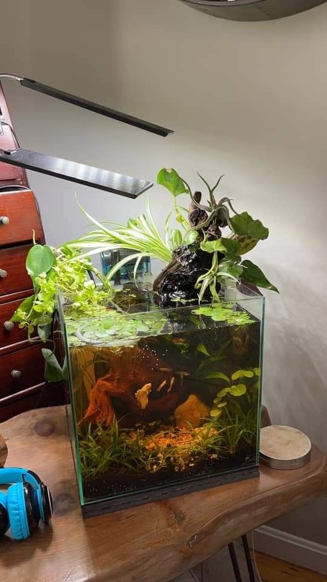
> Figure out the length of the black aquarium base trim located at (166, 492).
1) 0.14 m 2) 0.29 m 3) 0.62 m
2) 0.29 m
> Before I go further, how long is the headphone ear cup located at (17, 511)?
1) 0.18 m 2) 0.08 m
2) 0.08 m
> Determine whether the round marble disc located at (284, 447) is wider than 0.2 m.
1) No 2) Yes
1) No
